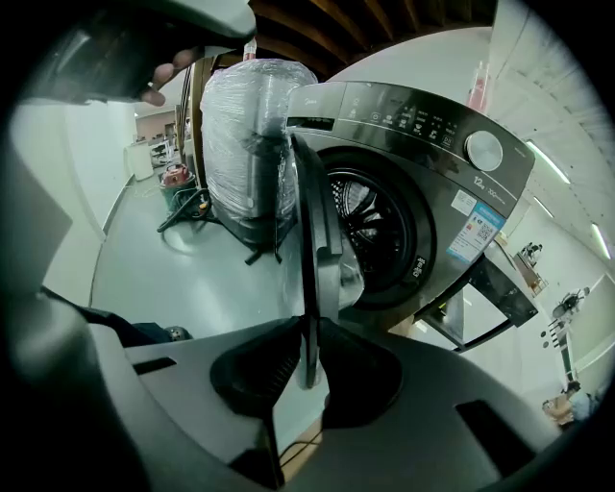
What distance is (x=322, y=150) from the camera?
316 mm

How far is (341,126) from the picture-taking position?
0.26m

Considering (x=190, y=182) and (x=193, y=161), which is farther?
(x=193, y=161)

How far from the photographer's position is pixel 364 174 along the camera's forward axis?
11.18 inches

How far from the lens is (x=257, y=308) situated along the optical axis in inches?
26.87

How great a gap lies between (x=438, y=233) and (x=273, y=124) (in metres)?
0.78

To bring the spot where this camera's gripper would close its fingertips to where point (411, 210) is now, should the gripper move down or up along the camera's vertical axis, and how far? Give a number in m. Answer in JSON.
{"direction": "up", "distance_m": 0.126}

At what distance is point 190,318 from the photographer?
57.1 cm

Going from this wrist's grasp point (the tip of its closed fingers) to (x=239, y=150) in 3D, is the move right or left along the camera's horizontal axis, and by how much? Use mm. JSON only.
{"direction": "left", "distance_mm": 336}

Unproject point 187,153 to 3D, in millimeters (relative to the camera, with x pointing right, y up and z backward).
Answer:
(-1370, 1056, -1159)

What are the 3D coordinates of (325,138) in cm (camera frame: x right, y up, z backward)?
(3.5, 25.9, -29.6)

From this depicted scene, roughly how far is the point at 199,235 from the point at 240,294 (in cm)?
65.3

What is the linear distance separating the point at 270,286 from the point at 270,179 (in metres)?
0.59

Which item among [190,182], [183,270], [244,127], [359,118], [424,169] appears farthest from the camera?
[190,182]

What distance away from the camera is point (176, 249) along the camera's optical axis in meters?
0.84

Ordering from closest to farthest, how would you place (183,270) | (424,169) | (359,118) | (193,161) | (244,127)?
1. (424,169)
2. (359,118)
3. (244,127)
4. (183,270)
5. (193,161)

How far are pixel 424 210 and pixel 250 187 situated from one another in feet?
2.48

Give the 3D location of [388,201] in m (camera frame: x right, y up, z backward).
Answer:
(0.166, 0.099, -0.279)

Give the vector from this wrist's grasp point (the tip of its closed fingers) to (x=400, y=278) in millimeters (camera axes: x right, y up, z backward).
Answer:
(236, -25, -226)

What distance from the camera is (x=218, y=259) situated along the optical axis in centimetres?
85.5

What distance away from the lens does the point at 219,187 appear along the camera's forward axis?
0.80 metres

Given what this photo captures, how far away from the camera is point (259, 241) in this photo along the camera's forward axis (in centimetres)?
91.6

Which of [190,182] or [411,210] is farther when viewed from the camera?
[190,182]

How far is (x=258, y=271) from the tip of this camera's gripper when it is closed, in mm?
802

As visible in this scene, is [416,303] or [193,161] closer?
[416,303]

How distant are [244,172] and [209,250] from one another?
0.60 meters

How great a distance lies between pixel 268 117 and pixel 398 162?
647 millimetres
